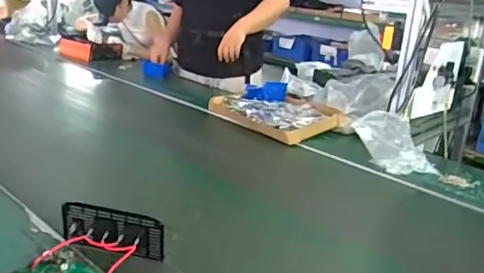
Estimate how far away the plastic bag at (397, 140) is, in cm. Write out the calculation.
Edge pixels: (351, 124), (440, 175)
Real size: about 31.1 cm
Size in the image = sqrt((440 - 351)^2 + (175 - 124)^2) = 103 px
Focal length: about 480 px
Depth = focal length * real size / size in the image = 480 * 31.1 / 103 = 144.9 cm
